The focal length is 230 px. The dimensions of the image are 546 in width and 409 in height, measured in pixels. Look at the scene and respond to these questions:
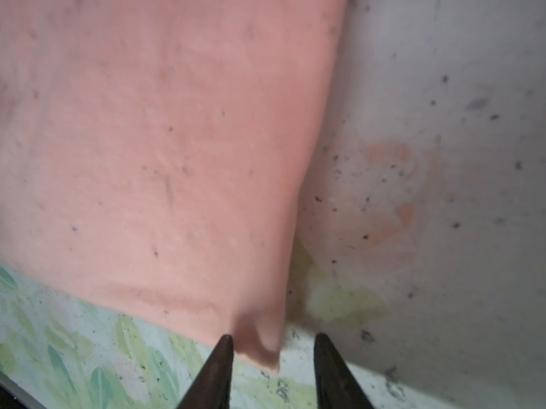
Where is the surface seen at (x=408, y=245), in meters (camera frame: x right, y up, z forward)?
(0.045, -0.013, 0.075)

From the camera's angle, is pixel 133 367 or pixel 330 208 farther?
pixel 133 367

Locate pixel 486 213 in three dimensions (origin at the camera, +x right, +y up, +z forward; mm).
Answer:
(62, -2, 66)

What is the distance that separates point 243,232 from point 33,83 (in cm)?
10.8

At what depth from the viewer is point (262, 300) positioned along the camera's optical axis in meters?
0.09

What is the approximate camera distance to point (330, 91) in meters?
0.07

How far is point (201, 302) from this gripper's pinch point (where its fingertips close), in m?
0.04

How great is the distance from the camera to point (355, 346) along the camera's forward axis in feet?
0.29

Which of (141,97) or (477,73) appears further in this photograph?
(141,97)

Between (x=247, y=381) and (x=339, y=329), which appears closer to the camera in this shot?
(x=339, y=329)

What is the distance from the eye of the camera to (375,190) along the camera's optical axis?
75 mm

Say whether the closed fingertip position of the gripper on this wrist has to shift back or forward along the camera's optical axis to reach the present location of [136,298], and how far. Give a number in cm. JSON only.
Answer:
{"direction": "forward", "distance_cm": 3.0}

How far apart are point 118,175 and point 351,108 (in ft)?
0.30

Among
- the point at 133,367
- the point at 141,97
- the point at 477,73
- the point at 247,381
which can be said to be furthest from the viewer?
the point at 133,367

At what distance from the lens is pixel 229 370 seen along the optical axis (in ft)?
0.26

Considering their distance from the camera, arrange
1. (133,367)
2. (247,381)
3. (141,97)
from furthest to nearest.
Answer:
(133,367) > (247,381) > (141,97)

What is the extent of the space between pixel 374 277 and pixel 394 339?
0.02 m

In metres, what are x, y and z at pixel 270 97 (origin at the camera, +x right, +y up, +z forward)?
(-0.001, 0.030, 0.072)

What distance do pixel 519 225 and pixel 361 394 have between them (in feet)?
0.20

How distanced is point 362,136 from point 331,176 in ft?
0.05

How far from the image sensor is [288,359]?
0.340 feet

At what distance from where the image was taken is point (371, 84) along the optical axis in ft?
0.23

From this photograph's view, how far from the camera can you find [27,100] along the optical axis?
104 mm

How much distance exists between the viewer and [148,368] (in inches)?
5.81

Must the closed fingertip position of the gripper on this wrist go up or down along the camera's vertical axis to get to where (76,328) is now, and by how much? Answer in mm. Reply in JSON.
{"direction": "down", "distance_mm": 33}

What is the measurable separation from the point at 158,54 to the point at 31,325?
263 mm

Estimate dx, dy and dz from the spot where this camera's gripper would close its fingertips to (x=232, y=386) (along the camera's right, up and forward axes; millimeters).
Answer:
(-22, -39, 30)
